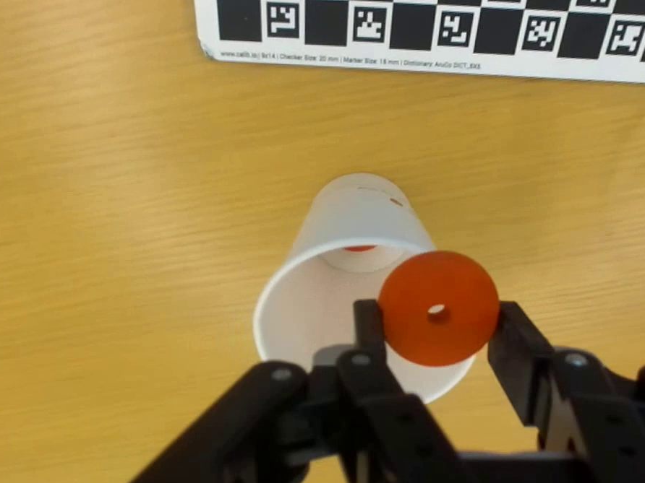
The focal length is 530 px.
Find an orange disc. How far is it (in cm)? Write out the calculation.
Position in the image: (439, 278)
Endpoints: (429, 252), (452, 364)
Span in pixels = √((452 − 429)² + (364 − 252)²) = 114 px
Physical span ≈ 3.6 cm
Distance = focal length × physical span / span in pixels = 530 × 3.6 / 114 = 16.7 cm
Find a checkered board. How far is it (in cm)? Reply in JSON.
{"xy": [469, 62], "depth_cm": 25.4}
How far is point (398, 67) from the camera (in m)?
0.26
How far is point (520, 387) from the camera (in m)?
0.14
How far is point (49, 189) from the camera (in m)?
0.29
